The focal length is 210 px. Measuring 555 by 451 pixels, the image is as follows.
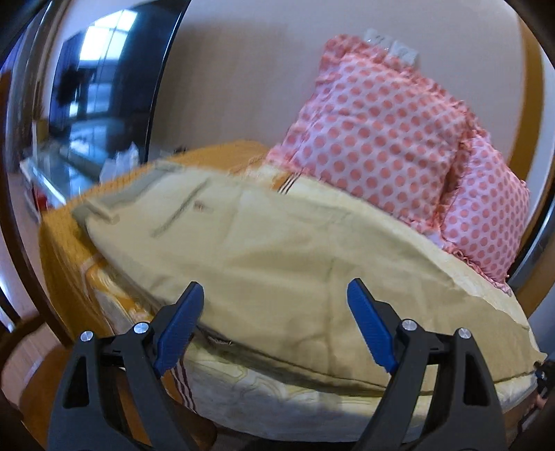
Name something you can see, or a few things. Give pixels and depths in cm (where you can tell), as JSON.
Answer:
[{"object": "pants", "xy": [271, 253], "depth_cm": 19.0}, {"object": "bed", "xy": [66, 243]}]

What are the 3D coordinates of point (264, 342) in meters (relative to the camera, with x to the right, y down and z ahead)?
(-0.008, 0.071, 0.117)

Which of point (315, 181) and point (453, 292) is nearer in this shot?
point (453, 292)

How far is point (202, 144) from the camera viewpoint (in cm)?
71.9

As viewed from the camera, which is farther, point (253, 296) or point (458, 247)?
point (458, 247)

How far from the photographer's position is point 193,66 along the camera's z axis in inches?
22.94

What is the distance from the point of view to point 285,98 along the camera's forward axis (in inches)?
23.04

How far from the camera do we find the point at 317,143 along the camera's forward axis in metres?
0.497

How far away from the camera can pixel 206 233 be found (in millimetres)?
189

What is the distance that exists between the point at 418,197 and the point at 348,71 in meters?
0.388

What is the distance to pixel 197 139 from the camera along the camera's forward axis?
2.346 feet

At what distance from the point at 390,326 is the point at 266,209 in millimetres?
209

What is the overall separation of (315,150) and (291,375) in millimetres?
490

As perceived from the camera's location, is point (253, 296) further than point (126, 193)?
No

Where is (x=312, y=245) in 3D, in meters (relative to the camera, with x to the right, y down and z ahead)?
(0.038, 0.021, 0.229)

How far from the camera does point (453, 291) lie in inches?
10.88

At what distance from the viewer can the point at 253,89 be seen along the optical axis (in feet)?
1.944

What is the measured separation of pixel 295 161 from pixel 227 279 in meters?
0.456
